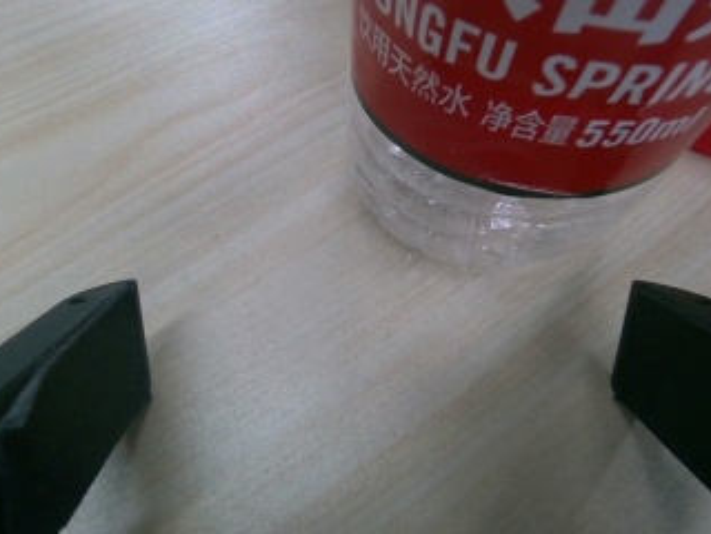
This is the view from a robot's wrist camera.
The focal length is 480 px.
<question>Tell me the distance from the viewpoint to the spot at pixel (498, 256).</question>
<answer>That's 107 mm.</answer>
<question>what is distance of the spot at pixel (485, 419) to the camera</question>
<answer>That's 96 mm.</answer>
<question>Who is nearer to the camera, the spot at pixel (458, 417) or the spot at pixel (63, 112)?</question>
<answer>I'd say the spot at pixel (458, 417).</answer>
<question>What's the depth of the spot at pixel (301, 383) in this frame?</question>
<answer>Maybe 97 mm.</answer>
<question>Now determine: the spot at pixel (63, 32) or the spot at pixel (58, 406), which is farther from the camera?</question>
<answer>Farther: the spot at pixel (63, 32)</answer>
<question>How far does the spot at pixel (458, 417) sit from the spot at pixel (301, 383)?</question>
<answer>32 mm</answer>
